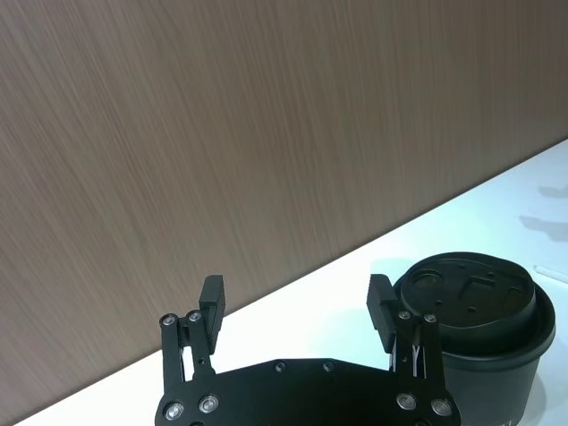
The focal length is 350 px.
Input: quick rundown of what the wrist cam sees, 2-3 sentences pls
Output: A dark, lidded cup stands on a white surface at the lower right, partly behind the gripper's right finger. A brown wood-grain panel fills the upper left, and its bottom edge runs diagonally across the view. A thin pale object is partly visible at the right edge, with some faint shadows above it.
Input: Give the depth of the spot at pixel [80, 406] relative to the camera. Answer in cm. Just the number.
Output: 34.7
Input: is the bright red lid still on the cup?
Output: A lid is on, but it's black, not red.
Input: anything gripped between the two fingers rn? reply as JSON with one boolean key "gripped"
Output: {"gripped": false}
